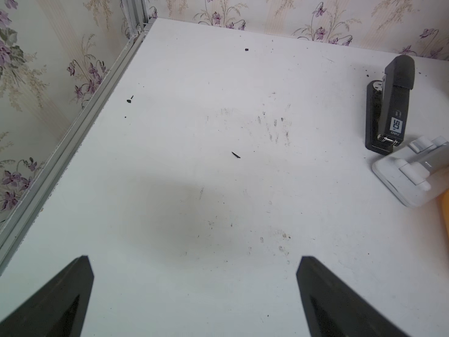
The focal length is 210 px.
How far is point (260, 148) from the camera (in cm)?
29.8
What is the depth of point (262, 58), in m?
0.406
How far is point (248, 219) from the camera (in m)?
0.247
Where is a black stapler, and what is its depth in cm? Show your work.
Pixel: (386, 97)
Edge pixels: (377, 153), (395, 57)
Size in pixels = √((395 - 377)² + (153 - 57)²) = 98 px
Real size ≈ 14.6 cm
Depth = focal length × real size / size in pixels = 210 × 14.6 / 98 = 31.3 cm
